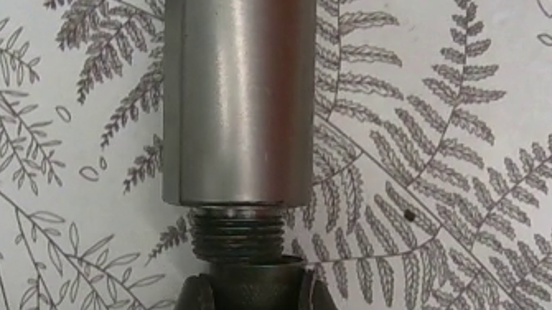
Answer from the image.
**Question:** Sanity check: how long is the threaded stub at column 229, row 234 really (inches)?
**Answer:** ~0.7 inches.

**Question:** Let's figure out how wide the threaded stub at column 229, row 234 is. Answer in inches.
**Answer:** ~0.4 inches.

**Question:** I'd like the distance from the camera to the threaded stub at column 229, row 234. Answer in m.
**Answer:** ~0.133 meters.

